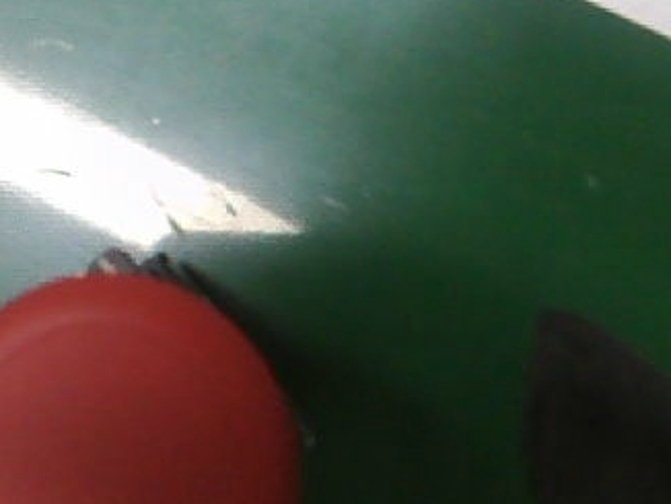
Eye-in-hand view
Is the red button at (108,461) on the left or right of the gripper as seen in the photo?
left
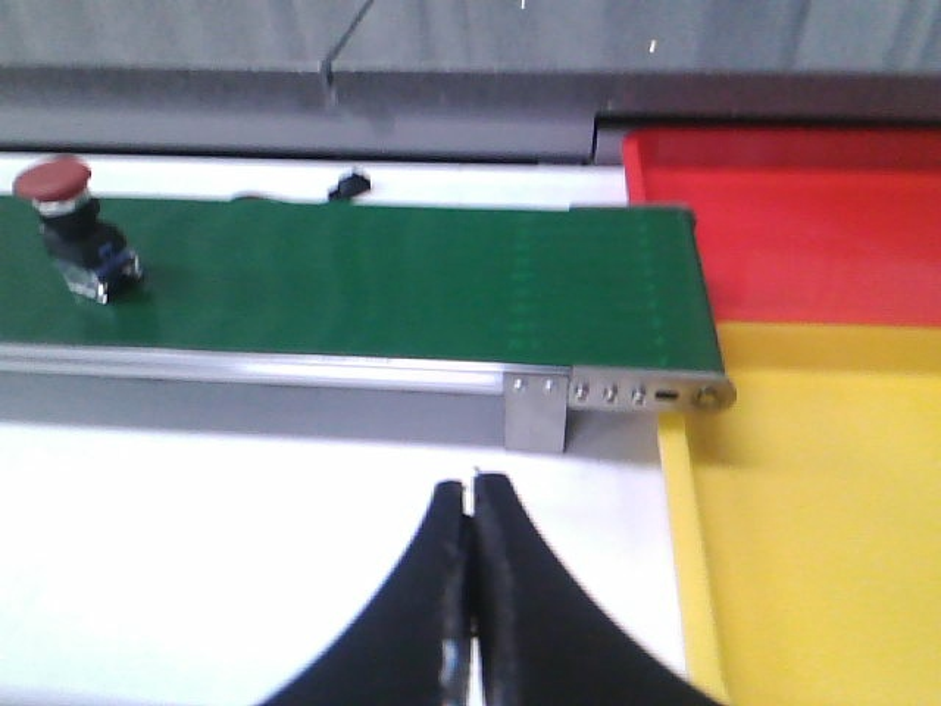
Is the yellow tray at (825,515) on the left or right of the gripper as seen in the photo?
right
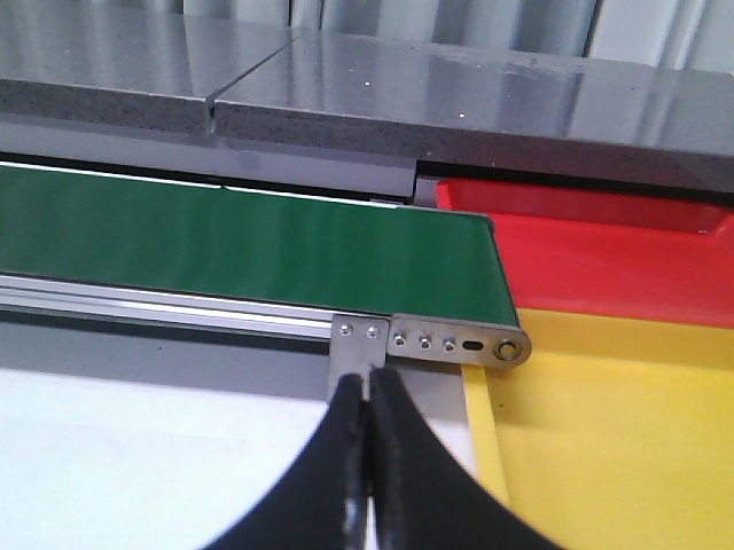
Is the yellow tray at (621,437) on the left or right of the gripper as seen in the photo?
right
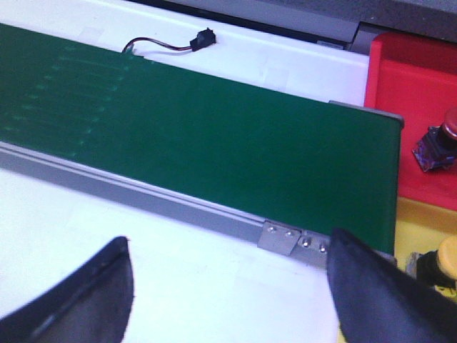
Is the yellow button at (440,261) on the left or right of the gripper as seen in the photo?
right
